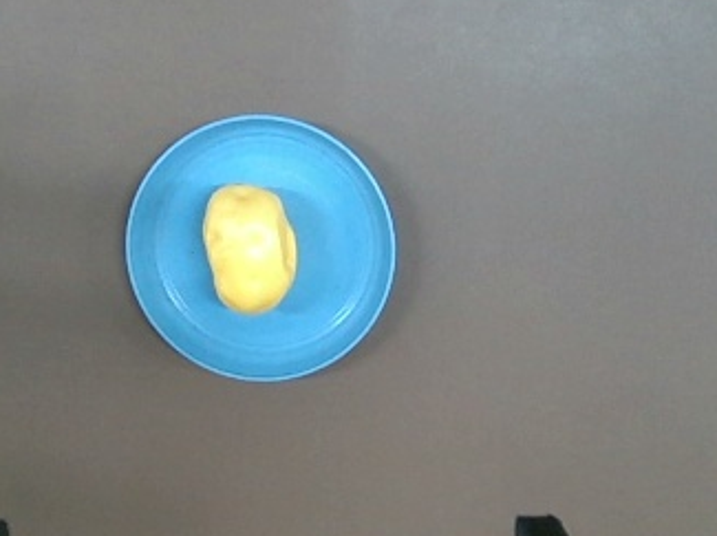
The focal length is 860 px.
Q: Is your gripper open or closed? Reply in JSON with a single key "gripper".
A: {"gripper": "open"}
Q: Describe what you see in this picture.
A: A yellow, potato-like object sits on a round blue plate on a plain grey-brown surface, with dark gripper tips just visible at the bottom edge.
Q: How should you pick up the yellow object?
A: Close your fingers gently across its narrower sides and lift it straight up so it doesn't slip or roll.
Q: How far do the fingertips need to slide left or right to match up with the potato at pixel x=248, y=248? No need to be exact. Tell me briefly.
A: Roughly 4 cm left for the potato at pixel x=248, y=248.
